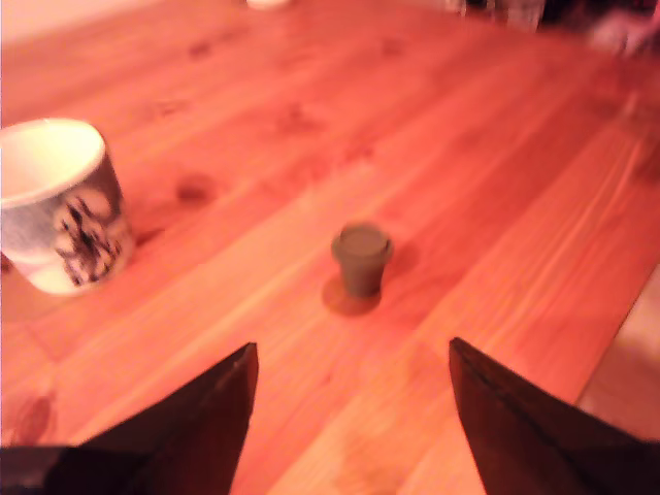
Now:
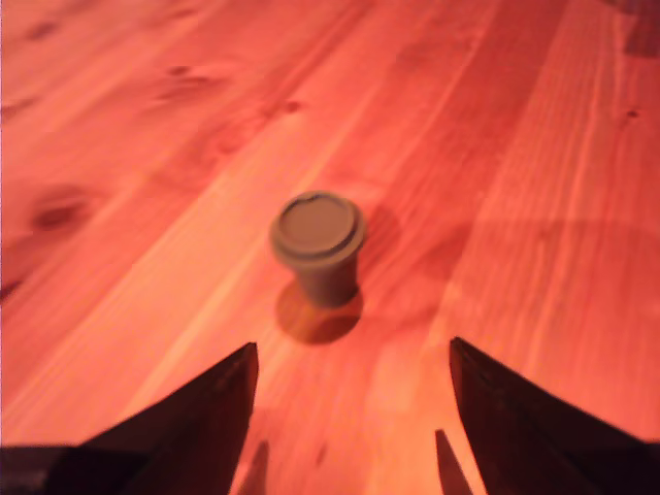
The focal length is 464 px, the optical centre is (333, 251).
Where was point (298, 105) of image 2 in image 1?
[373, 155]
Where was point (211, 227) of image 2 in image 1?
[293, 226]
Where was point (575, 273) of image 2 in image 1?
[527, 318]
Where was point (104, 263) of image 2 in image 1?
[219, 232]
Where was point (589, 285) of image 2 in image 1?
[533, 327]
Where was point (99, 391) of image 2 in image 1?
[204, 308]
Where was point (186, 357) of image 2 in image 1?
[260, 303]
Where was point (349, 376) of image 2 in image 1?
[358, 340]
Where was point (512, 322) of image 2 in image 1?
[472, 336]
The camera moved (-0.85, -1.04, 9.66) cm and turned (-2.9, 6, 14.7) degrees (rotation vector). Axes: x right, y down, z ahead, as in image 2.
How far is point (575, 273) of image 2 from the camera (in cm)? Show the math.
Same point in image 1: (527, 318)
Lens distortion: small
With the camera's turn undone = (527, 318) rotated by (2.9, -6, -14.7) degrees = (479, 249)
Shift in x = 479 - 575 = -96 px
Pixels from centre = 479 - 333 = 146 px
Depth = (focal length · move right - pixels from centre · move ahead) / shift = (464 · (-0.85) - 146 · 9.66) / (-96) = (-394.4 - 1410.36) / (-96) = -1804.76 / (-96) = 18.8 cm
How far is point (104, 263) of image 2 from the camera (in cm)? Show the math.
Same point in image 1: (219, 232)
Lens distortion: small
With the camera's turn undone = (219, 232) rotated by (2.9, -6, -14.7) degrees = (162, 245)
Shift in x = 162 - 104 = 58 px
Pixels from centre = 162 - 333 = -171 px
Depth = (focal length · move right - pixels from centre · move ahead) / shift = (464 · (-0.85) - (-171) · 9.66) / 58 = (-394.4 - (-1651.86)) / 58 = 1257.46 / 58 = 21.7 cm
